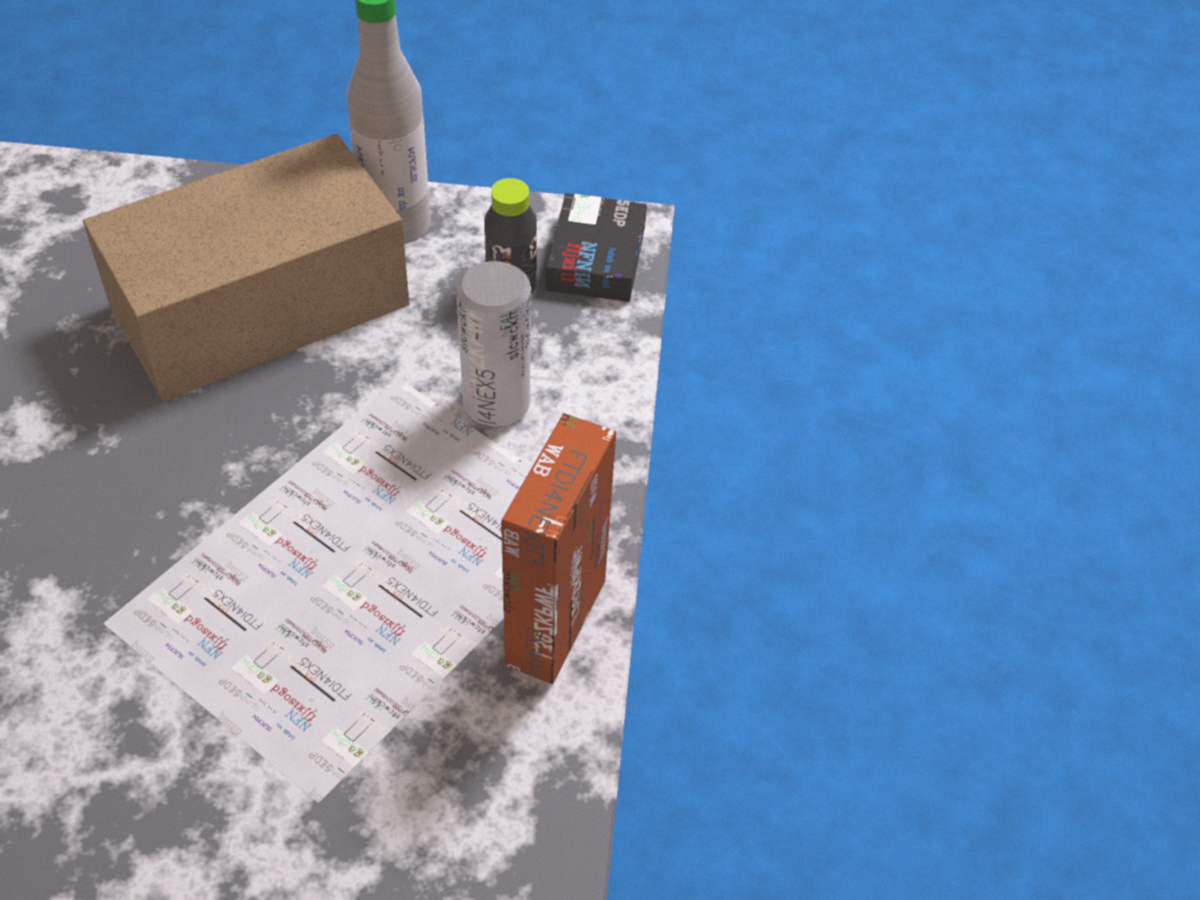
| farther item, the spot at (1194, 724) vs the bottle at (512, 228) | spot at (1194, 724) |
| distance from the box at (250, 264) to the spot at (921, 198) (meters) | 1.76 |
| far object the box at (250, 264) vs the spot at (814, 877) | spot at (814, 877) |
